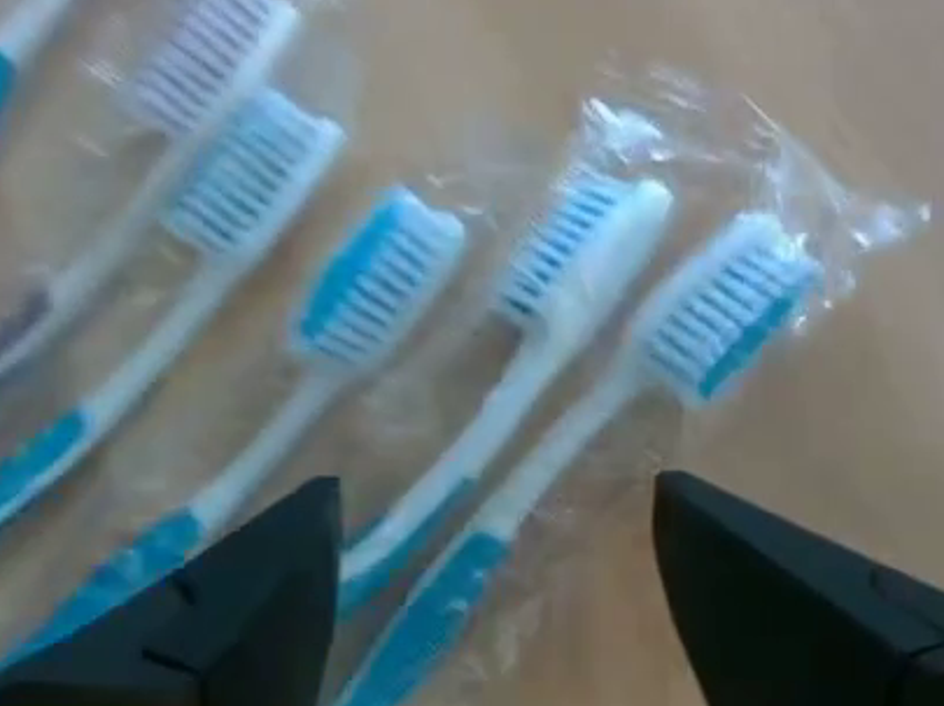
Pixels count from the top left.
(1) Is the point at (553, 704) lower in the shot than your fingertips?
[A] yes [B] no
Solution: A
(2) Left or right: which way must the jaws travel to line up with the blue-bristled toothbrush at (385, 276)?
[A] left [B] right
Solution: A
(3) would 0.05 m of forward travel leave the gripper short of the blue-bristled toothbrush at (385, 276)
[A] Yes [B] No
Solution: B
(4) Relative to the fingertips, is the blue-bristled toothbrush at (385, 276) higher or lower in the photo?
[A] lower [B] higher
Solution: B
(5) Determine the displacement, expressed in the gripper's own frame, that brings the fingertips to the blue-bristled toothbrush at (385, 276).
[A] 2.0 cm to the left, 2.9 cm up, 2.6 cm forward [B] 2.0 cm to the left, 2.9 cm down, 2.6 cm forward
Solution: A
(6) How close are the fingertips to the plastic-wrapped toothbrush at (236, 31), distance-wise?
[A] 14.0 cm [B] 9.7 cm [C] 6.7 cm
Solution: B
